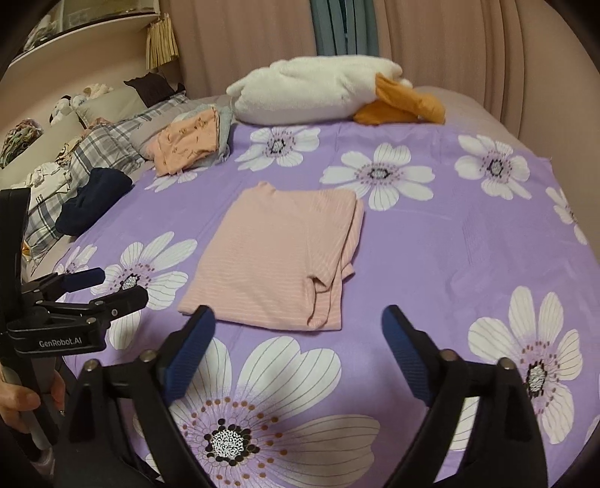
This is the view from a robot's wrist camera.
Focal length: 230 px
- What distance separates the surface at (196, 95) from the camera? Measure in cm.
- Around 128.9 cm.
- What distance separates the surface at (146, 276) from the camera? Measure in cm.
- Around 30.9 cm.
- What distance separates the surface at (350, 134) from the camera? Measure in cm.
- Around 51.2 cm.
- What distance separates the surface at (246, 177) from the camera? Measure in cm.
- Around 50.2 cm.
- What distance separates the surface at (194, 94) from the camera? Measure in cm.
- Around 128.3 cm.
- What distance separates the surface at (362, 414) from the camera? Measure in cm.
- Around 15.3 cm.
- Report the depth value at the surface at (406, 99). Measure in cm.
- Around 43.9 cm.
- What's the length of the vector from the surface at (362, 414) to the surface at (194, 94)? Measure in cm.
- Around 188.2 cm.
